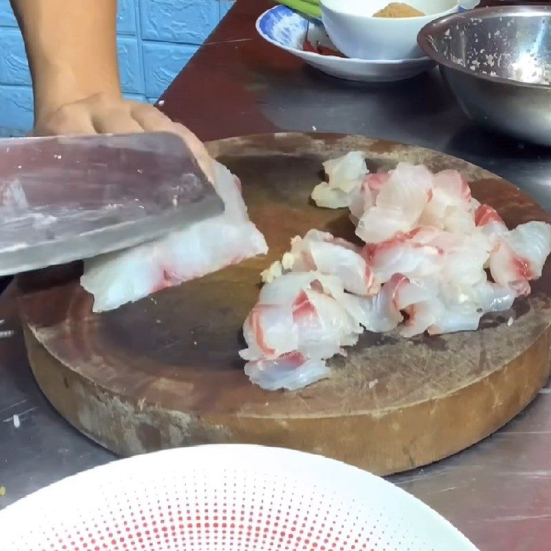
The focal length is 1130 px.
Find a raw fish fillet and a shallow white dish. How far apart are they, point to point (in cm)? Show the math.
Raw fish fillet: pixel (177, 253), depth ~ 81.8 cm
Shallow white dish: pixel (333, 66), depth ~ 113.5 cm
Gap across the image ~ 23.4 cm
Depth gap = 113.5 - 81.8 = 31.7 cm
Straight-line distance = sqrt(gap across the image**2 + depth gap**2) = sqrt(23.4**2 + 31.7**2) = 39.4 cm
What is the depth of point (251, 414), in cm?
71.6
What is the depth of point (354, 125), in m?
1.087
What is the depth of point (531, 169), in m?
1.002
